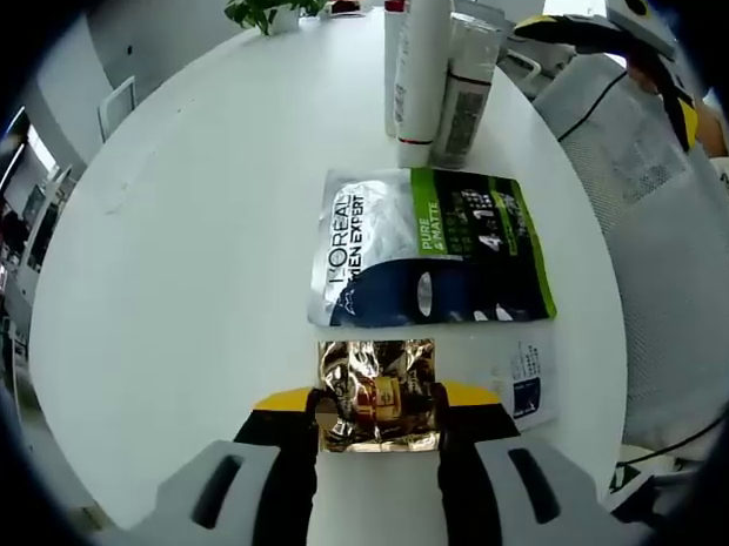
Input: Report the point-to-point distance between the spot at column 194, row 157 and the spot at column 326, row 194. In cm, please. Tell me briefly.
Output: Around 18.7 cm, point to point.
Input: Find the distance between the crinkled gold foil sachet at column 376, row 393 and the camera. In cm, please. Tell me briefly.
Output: Roughly 11.2 cm.
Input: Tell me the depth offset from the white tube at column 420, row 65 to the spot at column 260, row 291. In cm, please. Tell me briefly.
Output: 5.0 cm more distance.
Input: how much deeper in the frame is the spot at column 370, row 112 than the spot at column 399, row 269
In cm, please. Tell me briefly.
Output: About 7.4 cm.
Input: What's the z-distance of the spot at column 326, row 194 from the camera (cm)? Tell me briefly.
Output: I'd estimate 17.1 cm.
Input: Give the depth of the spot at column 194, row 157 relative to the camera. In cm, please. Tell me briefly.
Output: 21.2 cm from the camera.
